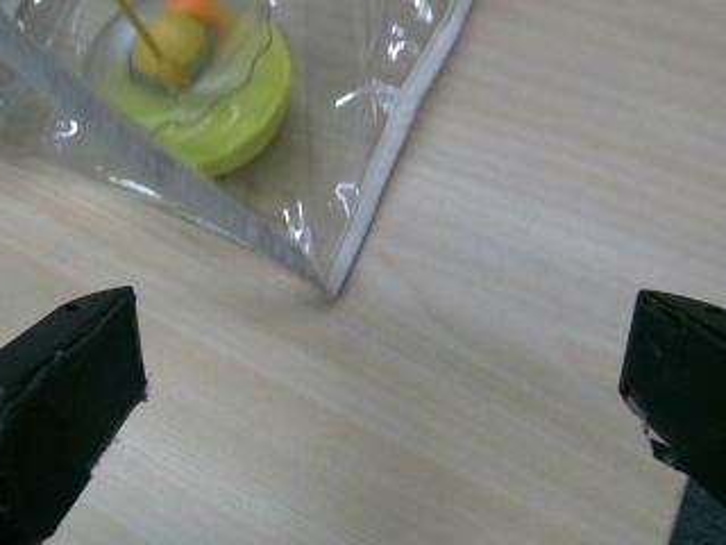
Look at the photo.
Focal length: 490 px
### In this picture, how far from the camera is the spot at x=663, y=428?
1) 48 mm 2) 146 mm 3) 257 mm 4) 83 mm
4)

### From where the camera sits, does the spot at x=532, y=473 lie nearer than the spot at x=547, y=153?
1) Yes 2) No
1)

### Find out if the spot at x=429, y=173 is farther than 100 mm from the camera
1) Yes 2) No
1)

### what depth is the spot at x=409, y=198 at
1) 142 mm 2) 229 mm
2)

